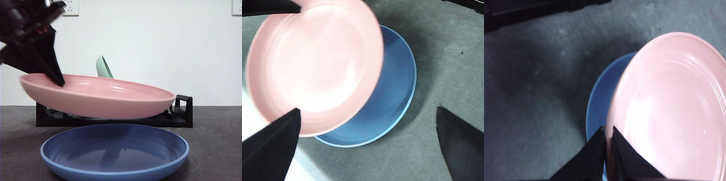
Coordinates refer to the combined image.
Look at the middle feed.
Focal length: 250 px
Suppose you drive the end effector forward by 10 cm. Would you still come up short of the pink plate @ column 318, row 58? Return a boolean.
true
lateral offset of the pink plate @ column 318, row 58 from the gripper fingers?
left 7.0 cm
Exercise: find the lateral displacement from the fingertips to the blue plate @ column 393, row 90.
right 3.8 cm
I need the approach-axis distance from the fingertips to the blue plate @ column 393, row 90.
22.1 cm
